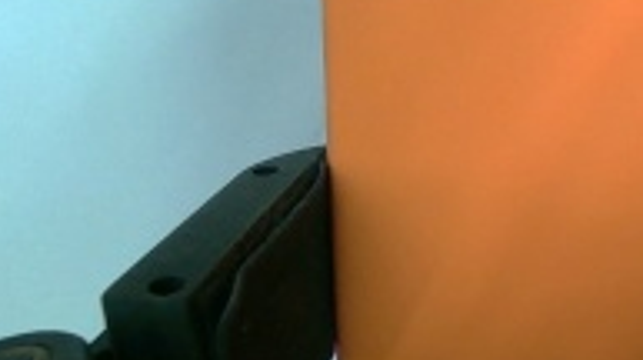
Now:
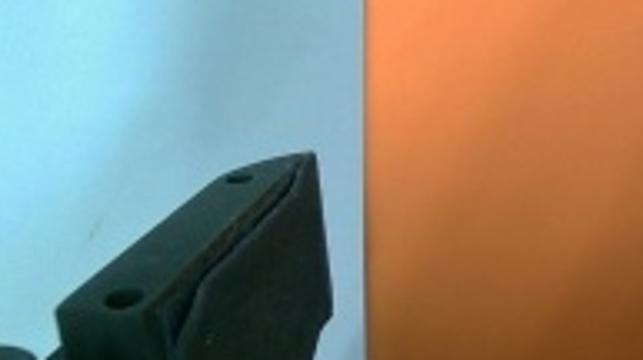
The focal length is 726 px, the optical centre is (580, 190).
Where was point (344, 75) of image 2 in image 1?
out of view
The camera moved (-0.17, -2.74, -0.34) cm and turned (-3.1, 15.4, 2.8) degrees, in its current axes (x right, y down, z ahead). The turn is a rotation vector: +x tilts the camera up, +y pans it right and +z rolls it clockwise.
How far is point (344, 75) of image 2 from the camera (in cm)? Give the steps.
Same point in image 1: out of view, so can't triangulate
Depth by eye ≈ 16.7 cm
